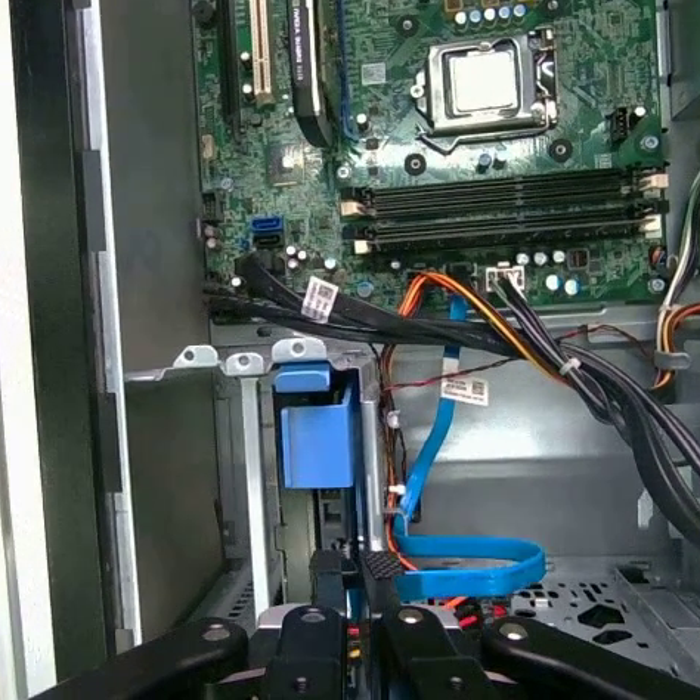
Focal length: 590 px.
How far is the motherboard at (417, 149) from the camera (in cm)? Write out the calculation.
Actual size ≈ 24.5 cm
Opposite edges: (200, 149), (663, 149)
Size in pixels = 663 − 200 = 463 px
Depth = focal length × actual size ÷ size in pixels = 590 × 24.5 ÷ 463 = 31.2 cm
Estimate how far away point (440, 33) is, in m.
0.31
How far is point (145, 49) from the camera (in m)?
0.26
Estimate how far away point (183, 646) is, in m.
0.10
